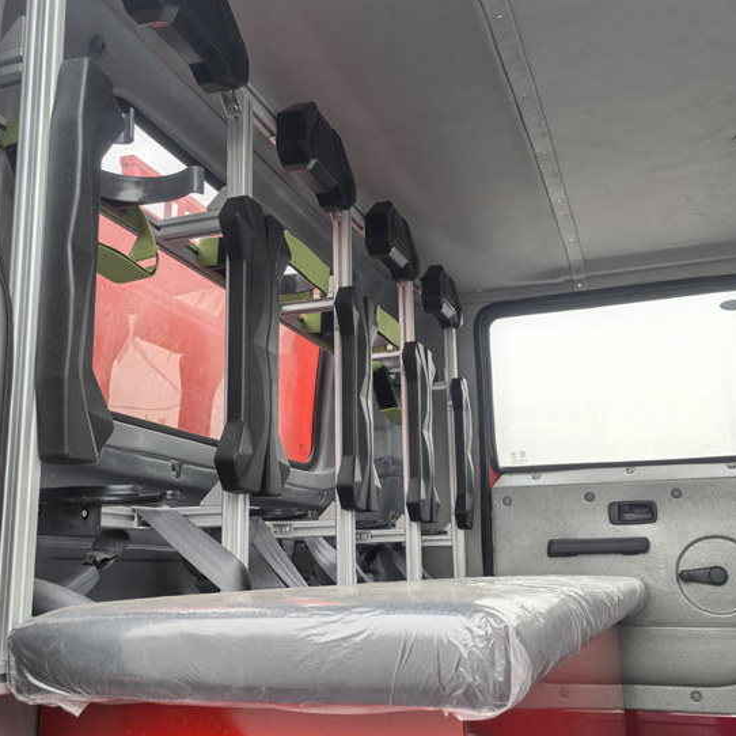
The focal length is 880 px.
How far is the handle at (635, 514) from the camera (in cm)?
260.2
